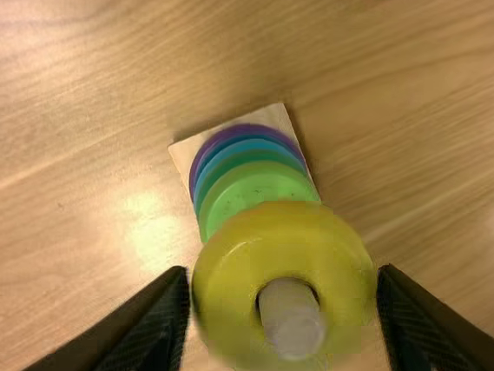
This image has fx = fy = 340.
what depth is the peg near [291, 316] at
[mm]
69 mm

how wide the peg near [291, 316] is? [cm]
1.3 cm

